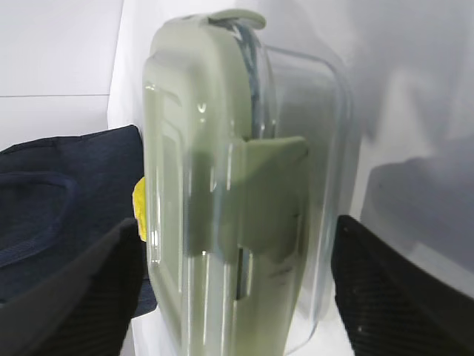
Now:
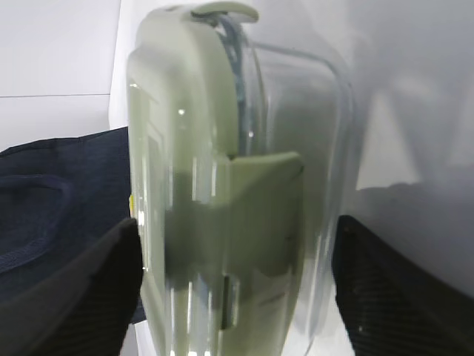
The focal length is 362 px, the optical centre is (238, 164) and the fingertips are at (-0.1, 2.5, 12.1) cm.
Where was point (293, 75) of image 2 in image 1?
[297, 74]
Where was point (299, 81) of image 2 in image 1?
[302, 80]
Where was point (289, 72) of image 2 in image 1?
[294, 71]
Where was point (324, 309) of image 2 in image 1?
[327, 297]
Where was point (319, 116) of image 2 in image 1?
[320, 111]
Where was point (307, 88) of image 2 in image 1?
[310, 86]
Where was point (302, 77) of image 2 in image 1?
[305, 76]
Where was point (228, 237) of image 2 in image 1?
[244, 209]
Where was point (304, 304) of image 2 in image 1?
[308, 291]
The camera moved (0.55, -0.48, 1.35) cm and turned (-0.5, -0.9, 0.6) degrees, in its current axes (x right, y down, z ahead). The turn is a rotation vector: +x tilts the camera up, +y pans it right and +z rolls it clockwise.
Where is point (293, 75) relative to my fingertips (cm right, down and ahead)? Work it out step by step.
Match in image 1: (297, 74)
Lens distortion: small
Without the rotation = (297, 74) rotated by (0.5, 0.9, -0.6) degrees = (302, 70)
Disparity in x = 302 − 293 = 9 px, too small to triangulate
Depth by eye ≈ 14.1 cm
Right of the camera = (x − centre x) × depth ÷ focal length = (293 − 238) × 14.1 ÷ 362 = 2.1 cm
Down from the camera = (y − centre y) × depth ÷ focal length = (75 − 164) × 14.1 ÷ 362 = -3.5 cm
From the fingertips = (right, down, depth) − fingertips = (2.1, -3.5, 14.1) − (-0.1, 2.5, 12.1) = (2.2, -6.0, 2.0) cm
Between the fingers? no
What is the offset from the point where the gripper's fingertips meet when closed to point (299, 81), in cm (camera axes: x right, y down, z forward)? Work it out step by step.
Match in image 1: (302, 80)
Lens distortion: small
Without the rotation = (302, 80) rotated by (0.5, 0.9, -0.6) degrees = (307, 76)
Disparity in x = 307 − 299 = 8 px, too small to triangulate
Depth by eye ≈ 13.8 cm
Right of the camera = (x − centre x) × depth ÷ focal length = (299 − 238) × 13.8 ÷ 362 = 2.3 cm
Down from the camera = (y − centre y) × depth ÷ focal length = (81 − 164) × 13.8 ÷ 362 = -3.2 cm
From the fingertips = (right, down, depth) − fingertips = (2.3, -3.2, 13.8) − (-0.1, 2.5, 12.1) = (2.4, -5.7, 1.7) cm
Between the fingers? no
